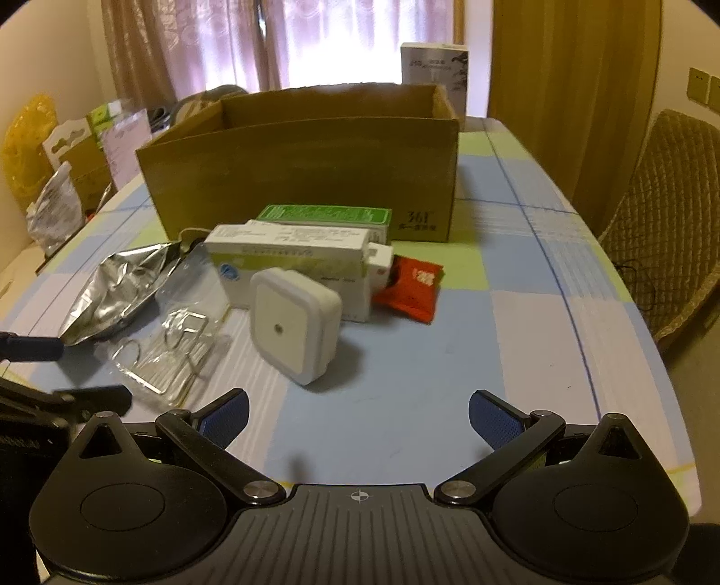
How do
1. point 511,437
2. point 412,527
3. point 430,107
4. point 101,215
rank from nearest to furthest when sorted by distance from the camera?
point 412,527
point 511,437
point 430,107
point 101,215

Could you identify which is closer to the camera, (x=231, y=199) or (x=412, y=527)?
(x=412, y=527)

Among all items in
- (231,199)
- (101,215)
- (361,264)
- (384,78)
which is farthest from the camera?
(384,78)

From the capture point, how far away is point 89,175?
90.5 centimetres

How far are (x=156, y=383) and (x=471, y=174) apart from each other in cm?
47.5

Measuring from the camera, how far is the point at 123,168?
3.313ft

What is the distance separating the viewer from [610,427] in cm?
6.8

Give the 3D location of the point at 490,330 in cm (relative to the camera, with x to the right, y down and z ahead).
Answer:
(10.3, 1.8, 24.9)

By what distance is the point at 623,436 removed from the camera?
64 mm

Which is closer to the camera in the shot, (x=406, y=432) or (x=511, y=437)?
(x=511, y=437)

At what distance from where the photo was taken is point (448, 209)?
0.306m

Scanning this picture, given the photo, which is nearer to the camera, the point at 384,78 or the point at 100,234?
the point at 100,234

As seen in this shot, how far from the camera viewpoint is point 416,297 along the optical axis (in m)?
0.261

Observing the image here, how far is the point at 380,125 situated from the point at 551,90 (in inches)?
28.13

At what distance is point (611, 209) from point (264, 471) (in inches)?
45.42

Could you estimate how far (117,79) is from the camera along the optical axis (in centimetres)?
120.0

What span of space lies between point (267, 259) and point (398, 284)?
102 millimetres

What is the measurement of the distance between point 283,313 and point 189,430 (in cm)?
13.1

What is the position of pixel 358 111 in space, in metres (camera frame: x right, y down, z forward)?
(-0.001, -0.283, 0.427)

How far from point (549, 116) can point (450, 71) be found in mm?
353

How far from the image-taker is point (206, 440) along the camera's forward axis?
7.4 centimetres

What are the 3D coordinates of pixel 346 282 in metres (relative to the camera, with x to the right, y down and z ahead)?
(-0.009, -0.018, 0.233)

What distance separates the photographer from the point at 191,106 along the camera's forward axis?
0.572 metres
